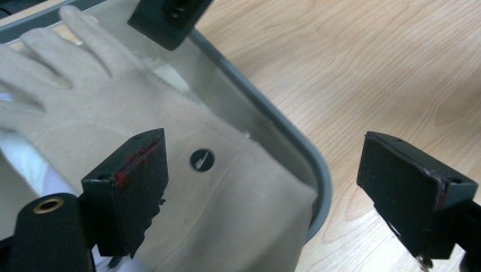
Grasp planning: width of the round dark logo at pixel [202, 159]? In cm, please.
1.3 cm.
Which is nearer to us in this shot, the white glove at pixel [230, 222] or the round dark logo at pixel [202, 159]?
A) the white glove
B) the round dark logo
A
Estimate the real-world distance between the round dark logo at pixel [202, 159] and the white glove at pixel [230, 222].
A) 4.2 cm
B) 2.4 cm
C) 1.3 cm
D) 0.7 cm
A
